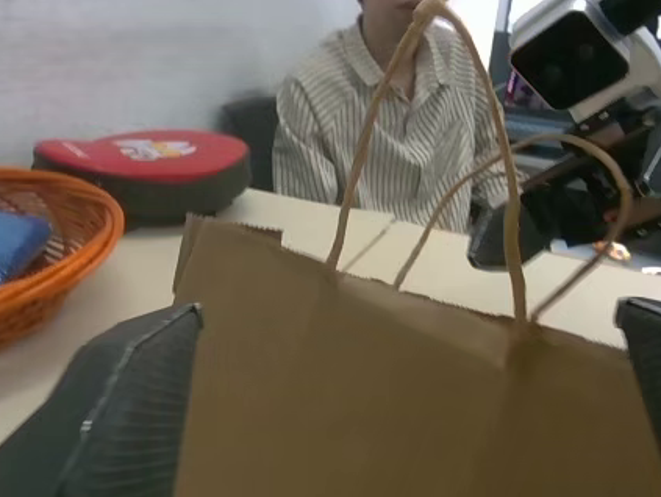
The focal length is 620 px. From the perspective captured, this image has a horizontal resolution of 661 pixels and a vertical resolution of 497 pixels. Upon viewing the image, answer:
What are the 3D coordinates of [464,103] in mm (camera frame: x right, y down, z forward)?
(230, -248, 1067)

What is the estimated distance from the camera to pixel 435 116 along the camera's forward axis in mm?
1030

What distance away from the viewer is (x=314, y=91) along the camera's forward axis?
3.227 feet

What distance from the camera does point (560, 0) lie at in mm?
273

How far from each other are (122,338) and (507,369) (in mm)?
120

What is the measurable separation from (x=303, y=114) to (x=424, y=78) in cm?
20.6

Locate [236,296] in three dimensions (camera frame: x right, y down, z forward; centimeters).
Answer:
(-3.1, 1.6, 20.4)

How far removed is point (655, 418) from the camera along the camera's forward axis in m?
0.09

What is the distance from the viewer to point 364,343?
0.18 m

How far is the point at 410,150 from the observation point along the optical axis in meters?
1.01

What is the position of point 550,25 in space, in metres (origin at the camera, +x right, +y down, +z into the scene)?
(0.095, -0.096, 0.268)

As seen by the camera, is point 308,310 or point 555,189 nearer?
point 308,310

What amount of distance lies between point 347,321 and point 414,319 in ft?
0.07

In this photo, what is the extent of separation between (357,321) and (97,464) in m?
0.13

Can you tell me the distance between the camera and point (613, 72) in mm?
269

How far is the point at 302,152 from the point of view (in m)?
0.99

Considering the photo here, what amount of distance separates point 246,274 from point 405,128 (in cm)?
84.9

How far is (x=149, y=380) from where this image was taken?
0.250 feet

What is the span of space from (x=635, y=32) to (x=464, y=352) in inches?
7.19

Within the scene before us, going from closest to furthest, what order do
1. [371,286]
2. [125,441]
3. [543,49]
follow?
[125,441] < [371,286] < [543,49]

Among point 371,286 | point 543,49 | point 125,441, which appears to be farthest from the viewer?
point 543,49

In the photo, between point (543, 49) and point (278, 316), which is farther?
point (543, 49)
